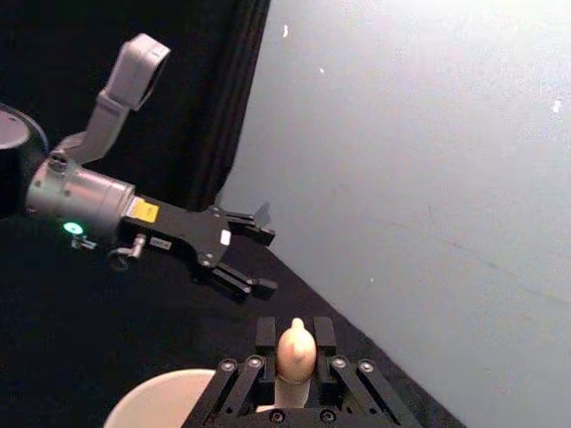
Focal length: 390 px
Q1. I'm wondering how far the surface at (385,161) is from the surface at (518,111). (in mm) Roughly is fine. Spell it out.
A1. One hundred ninety millimetres

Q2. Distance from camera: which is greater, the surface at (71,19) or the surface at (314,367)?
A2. The surface at (71,19)

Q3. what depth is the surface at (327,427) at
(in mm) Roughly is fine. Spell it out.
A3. Ninety-six millimetres

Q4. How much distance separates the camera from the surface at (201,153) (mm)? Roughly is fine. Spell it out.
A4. Nine hundred forty-seven millimetres

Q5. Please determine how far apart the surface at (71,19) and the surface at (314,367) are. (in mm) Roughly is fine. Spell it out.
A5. Eight hundred eighty-one millimetres

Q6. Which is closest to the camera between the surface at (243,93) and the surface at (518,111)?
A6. The surface at (518,111)

